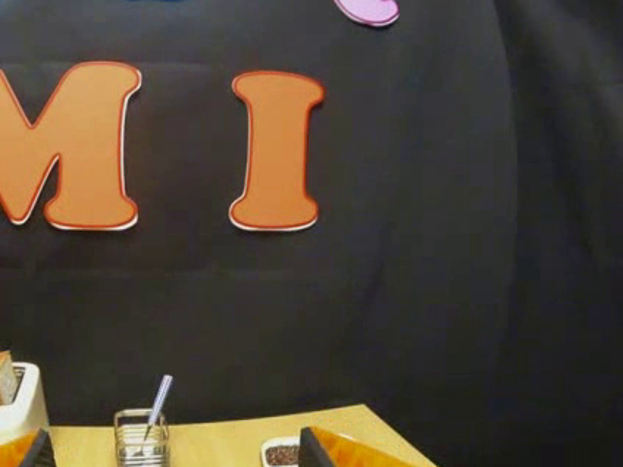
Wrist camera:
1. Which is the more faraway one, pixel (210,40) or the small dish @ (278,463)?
pixel (210,40)
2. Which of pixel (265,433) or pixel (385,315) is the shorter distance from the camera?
pixel (265,433)
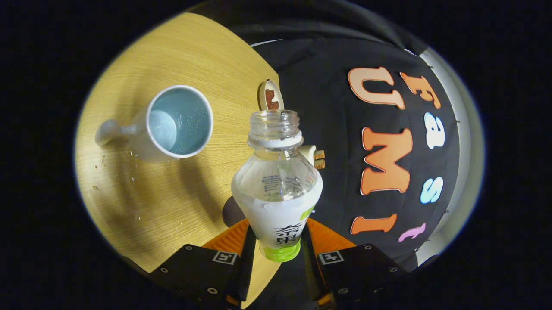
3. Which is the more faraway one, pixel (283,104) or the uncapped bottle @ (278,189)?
pixel (283,104)
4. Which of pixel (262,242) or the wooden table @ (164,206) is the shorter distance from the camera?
pixel (262,242)
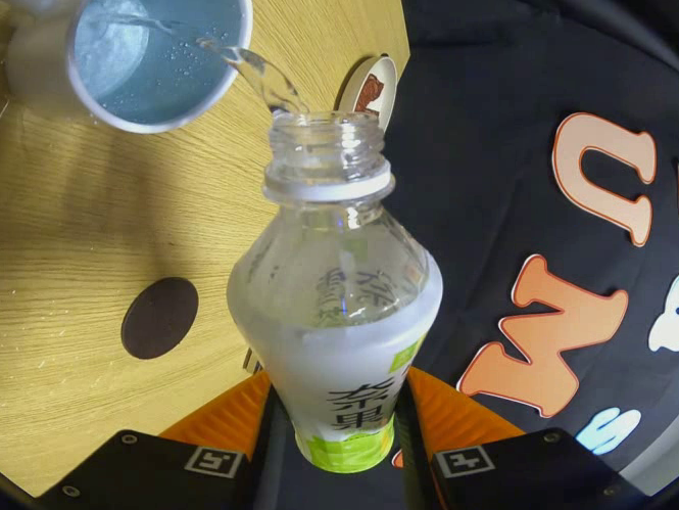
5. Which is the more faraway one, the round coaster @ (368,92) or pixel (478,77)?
pixel (478,77)
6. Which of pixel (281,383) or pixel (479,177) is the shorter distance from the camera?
pixel (281,383)
